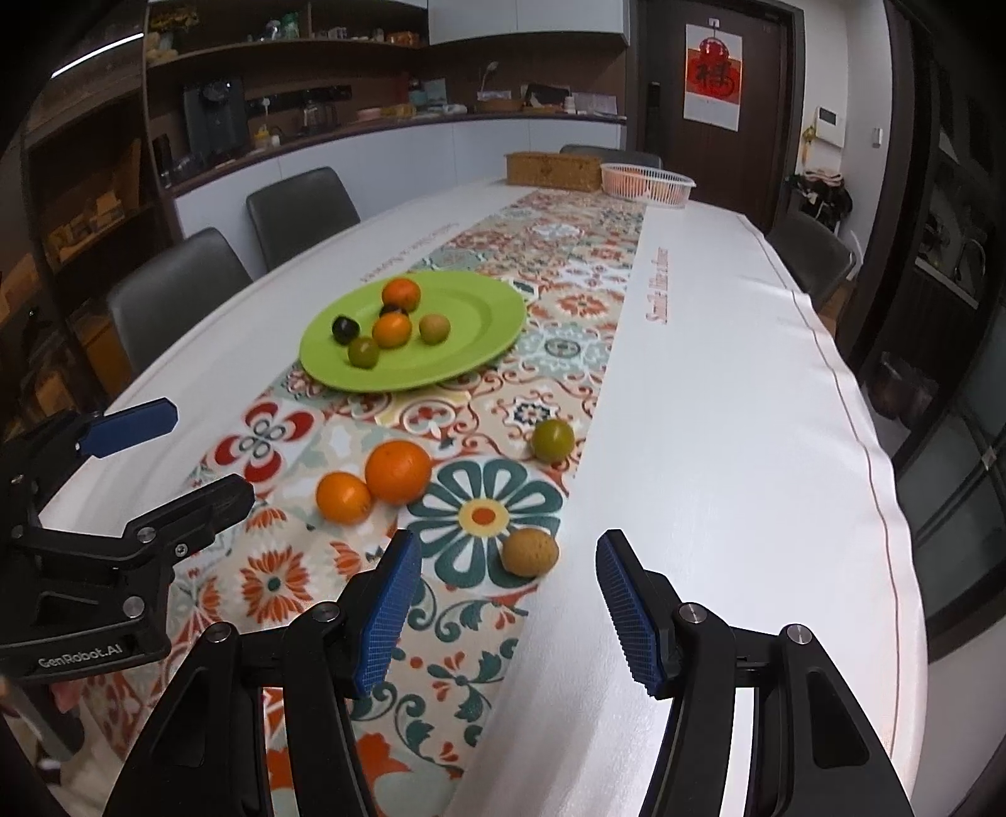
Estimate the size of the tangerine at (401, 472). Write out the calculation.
Actual size ≈ 3.8 cm
Opposite edges: (368, 457), (427, 485)
Apparent size = √((427 − 368)² + (485 − 457)²) = 65 px
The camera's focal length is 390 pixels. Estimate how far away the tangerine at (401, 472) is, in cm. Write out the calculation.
Distance from the camera = focal length × actual size / apparent size = 390 × 3.8 / 65 = 22.8 cm
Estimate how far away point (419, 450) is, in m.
0.219
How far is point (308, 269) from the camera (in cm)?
53.6
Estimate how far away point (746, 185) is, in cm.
160.9
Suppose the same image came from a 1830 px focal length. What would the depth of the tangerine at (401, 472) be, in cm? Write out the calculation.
Distance from the camera = focal length × actual size / apparent size = 1830 × 3.8 / 65 = 107.0 cm
